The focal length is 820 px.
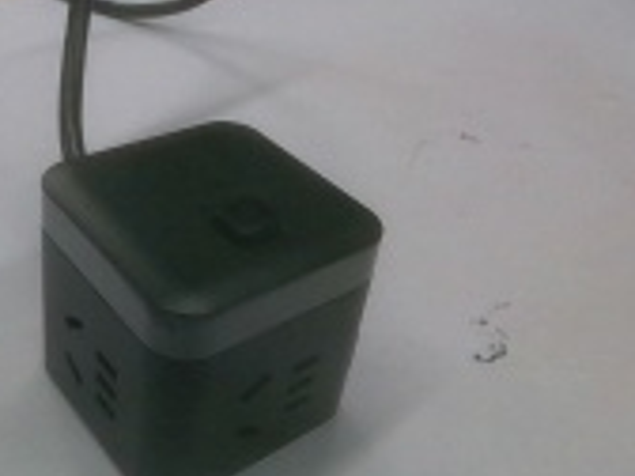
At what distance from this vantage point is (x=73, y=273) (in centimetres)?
17.3

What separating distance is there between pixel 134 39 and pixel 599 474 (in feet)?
0.878

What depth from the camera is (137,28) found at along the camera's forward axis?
0.384 metres

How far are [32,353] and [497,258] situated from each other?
0.153m

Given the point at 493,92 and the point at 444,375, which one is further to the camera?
the point at 493,92

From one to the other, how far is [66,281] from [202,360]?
41mm

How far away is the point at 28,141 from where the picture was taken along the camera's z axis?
0.290 meters

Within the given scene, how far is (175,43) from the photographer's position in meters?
0.378

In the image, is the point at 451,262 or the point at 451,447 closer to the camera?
the point at 451,447

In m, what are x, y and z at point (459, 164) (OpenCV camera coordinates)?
(0.055, -0.029, 0.329)

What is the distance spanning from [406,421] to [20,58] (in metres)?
0.232

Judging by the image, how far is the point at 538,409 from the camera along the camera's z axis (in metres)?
0.229

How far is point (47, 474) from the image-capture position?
18.4cm

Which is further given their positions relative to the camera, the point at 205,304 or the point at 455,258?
the point at 455,258

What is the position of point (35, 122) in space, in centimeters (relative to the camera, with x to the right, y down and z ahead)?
(-10.7, -4.4, 30.1)

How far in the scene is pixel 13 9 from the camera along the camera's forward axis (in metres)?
0.380

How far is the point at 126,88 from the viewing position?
13.14 inches
